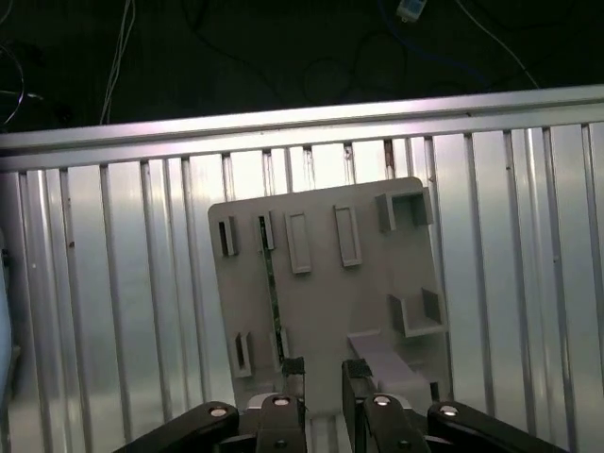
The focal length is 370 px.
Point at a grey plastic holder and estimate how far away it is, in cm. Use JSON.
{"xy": [351, 280], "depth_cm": 35.8}
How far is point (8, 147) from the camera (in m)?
0.356
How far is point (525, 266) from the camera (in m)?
0.367
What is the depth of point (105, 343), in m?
0.362
